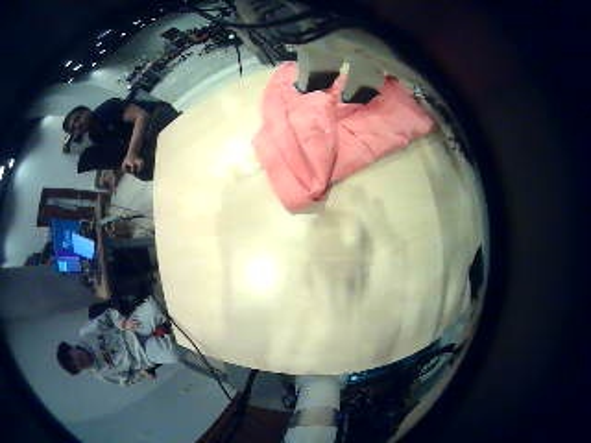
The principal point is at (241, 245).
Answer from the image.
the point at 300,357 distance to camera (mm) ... 210
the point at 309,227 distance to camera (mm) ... 202
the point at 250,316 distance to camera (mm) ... 253
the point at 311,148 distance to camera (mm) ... 136
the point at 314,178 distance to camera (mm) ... 145
